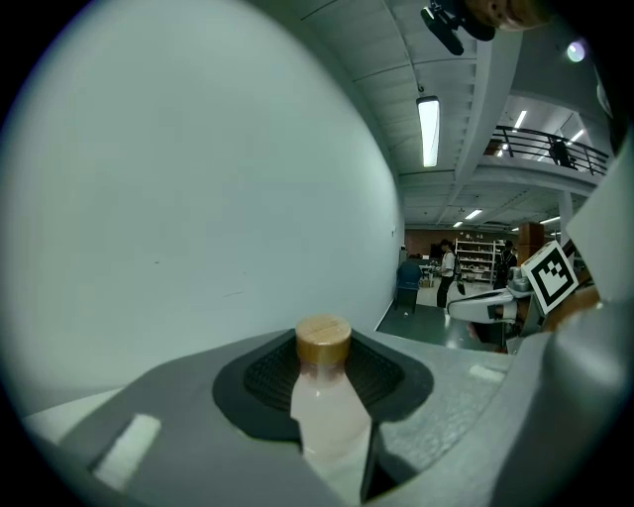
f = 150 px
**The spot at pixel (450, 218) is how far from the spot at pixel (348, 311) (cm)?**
497.6 centimeters.

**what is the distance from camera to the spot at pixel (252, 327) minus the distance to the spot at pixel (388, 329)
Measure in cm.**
-126.2 centimeters.

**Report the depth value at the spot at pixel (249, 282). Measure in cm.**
35.6 centimeters.

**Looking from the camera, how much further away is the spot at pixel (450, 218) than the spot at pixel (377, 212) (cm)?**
237.7 centimeters.

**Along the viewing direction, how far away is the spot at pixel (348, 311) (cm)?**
86.5 centimeters.

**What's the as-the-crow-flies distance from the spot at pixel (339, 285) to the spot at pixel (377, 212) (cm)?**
86.7 centimeters.

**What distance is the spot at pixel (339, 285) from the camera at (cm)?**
74.8 centimeters.

